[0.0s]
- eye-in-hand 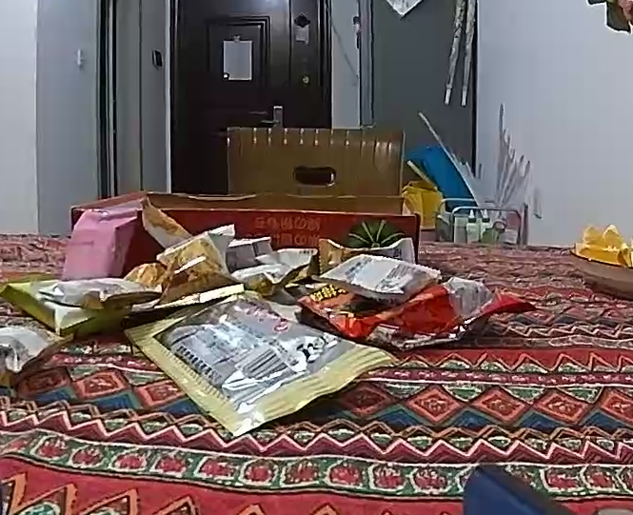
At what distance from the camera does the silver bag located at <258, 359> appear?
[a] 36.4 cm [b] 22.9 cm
a
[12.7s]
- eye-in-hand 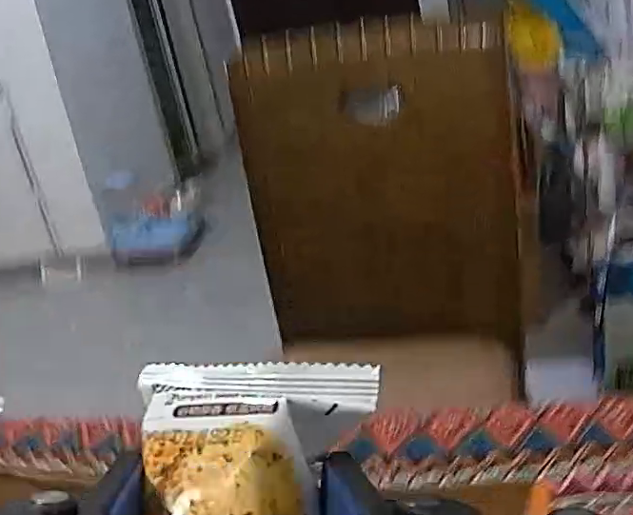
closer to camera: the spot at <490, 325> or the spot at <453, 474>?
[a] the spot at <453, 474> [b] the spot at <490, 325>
a
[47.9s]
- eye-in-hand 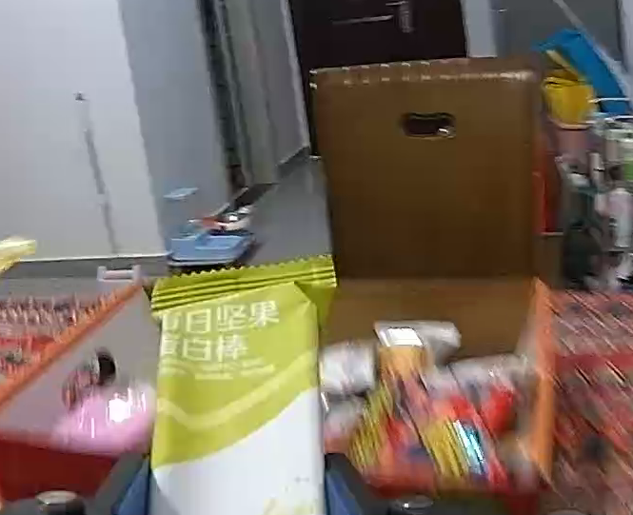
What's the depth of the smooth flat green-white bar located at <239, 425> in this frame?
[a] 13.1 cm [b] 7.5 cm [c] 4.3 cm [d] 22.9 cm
a
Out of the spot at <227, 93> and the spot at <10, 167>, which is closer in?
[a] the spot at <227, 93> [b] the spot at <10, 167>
b
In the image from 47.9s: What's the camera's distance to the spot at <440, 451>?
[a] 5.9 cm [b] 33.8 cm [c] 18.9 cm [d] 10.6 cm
b
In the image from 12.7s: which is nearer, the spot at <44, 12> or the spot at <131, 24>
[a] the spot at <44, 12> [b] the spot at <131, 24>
a
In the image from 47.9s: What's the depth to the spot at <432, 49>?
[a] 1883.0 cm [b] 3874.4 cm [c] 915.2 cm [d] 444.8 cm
d
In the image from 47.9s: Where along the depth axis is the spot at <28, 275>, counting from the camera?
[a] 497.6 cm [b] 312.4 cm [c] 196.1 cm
b
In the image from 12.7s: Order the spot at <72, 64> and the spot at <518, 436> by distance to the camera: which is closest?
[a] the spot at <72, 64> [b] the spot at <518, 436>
b
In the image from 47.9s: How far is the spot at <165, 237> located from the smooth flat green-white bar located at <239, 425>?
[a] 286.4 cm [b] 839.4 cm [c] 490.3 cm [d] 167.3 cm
a
